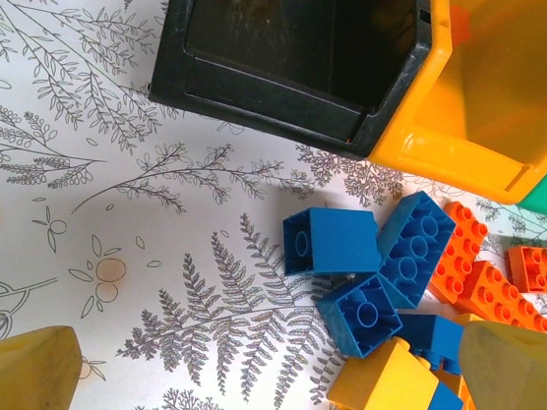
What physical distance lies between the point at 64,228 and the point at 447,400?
204 mm

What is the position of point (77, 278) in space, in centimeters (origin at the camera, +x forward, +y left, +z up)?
(16.8, 8.8, -3.3)

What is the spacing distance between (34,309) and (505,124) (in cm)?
30.1

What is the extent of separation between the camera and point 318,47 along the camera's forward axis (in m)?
0.26

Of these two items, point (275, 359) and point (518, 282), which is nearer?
point (275, 359)

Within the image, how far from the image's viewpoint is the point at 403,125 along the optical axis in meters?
0.20

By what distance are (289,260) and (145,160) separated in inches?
3.64

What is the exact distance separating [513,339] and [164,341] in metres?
0.14

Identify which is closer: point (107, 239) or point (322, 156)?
point (107, 239)

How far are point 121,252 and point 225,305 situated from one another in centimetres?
5.7

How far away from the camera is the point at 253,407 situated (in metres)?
0.19

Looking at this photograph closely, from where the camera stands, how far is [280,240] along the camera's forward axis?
0.21 meters

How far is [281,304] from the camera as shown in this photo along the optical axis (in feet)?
0.67

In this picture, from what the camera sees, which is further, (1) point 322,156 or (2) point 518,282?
(2) point 518,282

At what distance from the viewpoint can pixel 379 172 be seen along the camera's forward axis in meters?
0.26

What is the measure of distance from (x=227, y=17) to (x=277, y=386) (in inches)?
8.36

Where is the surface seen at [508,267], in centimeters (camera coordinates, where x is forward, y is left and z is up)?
(28.3, -17.1, -4.6)

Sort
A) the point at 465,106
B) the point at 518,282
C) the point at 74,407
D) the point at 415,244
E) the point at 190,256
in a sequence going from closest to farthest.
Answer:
the point at 74,407, the point at 190,256, the point at 415,244, the point at 518,282, the point at 465,106

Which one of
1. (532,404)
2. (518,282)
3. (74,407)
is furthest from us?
(518,282)

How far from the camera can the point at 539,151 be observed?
24.1 centimetres

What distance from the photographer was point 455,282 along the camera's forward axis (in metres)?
0.24

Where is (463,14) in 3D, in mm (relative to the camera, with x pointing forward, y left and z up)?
(314, -156, 156)

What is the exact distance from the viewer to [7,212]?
0.533ft
